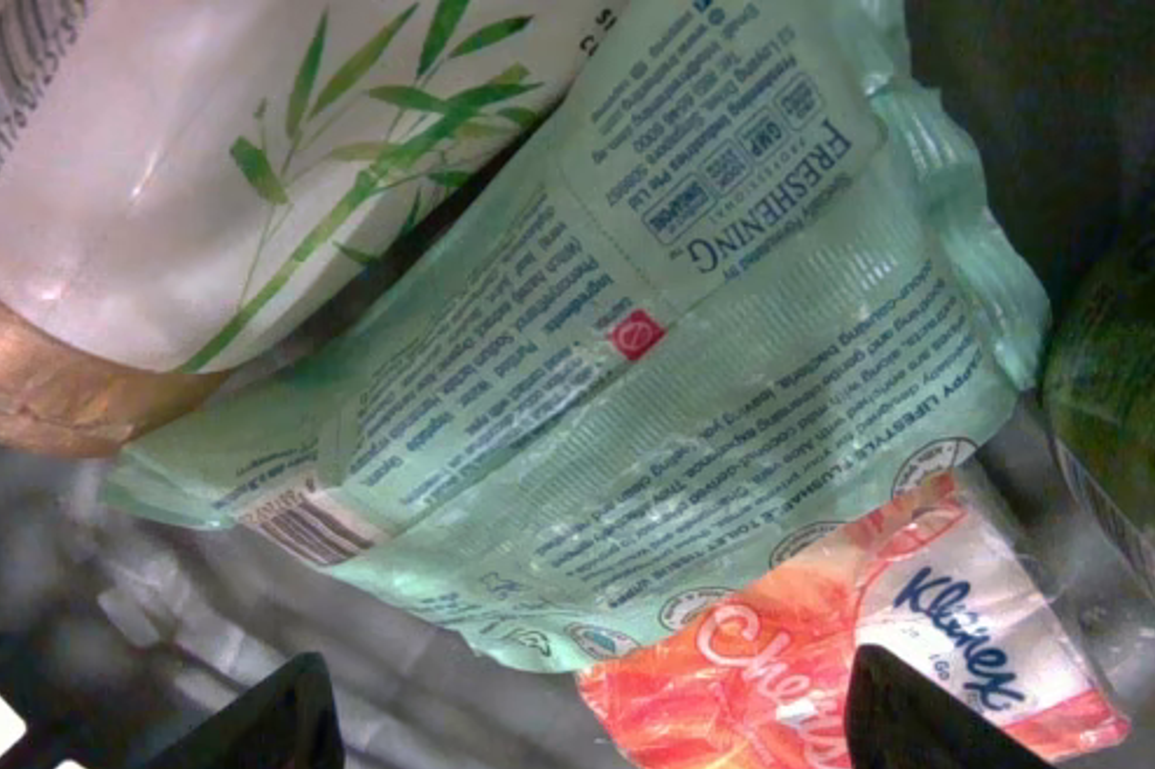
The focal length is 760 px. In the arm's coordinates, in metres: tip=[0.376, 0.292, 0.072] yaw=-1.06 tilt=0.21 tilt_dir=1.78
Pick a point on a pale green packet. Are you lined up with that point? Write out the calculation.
Pale green packet: at (711, 330)
Where the gripper would land: (614, 610)
Gap right in the picture ≈ 0.011 m
Gap up in the picture ≈ 0.044 m
Picture right, in the arm's axes = (cos(yaw), sin(yaw)) = (cos(-1.06), sin(-1.06)) = (0.489, -0.872)
Picture up, in the arm's axes = (-sin(yaw), cos(yaw)) = (0.872, 0.489)
Move = gap right * picture right + gap up * picture up = 0.011 * (0.489, -0.872) + 0.044 * (0.872, 0.489) = (0.044, 0.012) m
Goal = tip + move = (0.376, 0.292) + (0.044, 0.012) = (0.420, 0.304) m
Distance to move = sqrt(0.044^2 + 0.012^2) = 0.046 m
Lined up (within 0.02 m)? 0.046 >= 0.02, so no
